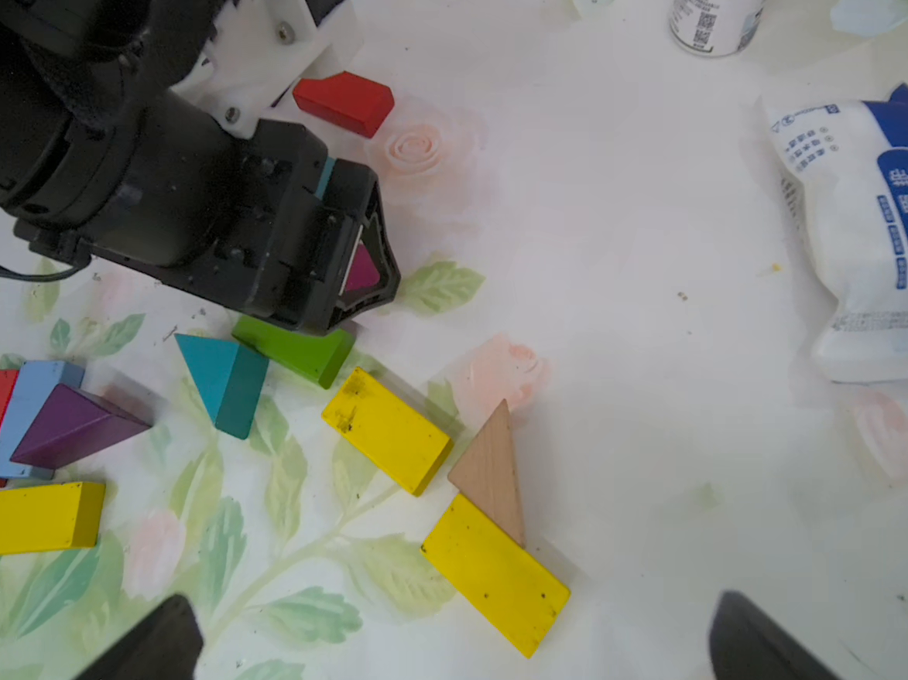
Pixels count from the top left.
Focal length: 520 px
> How far sideways must you move the gripper to be aligned with the tan triangle? Report lengths in inches.
0.6 inches right
> Along the gripper's pointing direction, would the tan triangle lie beyond a 7 inches advance?
No
> Where does the yellow block sit, left or right, with respect to the gripper?
Right
> How far is the yellow block in front of your fingers, counting only the gripper's forward direction? Report lengths in inches.
3.4 inches
